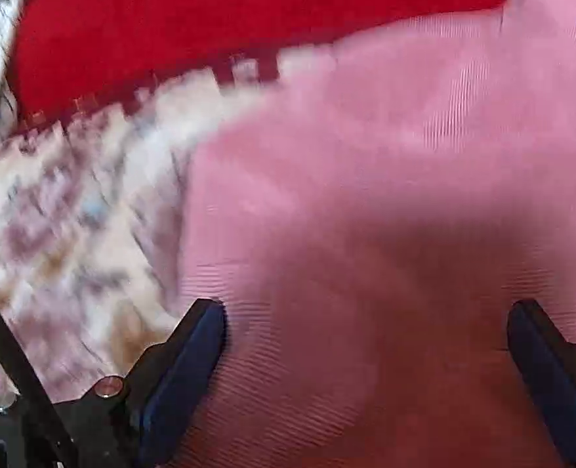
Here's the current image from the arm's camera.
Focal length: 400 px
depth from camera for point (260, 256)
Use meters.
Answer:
around 0.133 meters
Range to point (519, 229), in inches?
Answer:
around 4.6 inches
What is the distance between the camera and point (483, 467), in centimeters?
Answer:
around 8.0 centimeters
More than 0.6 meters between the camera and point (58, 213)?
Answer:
nope
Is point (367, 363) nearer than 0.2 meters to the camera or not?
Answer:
yep
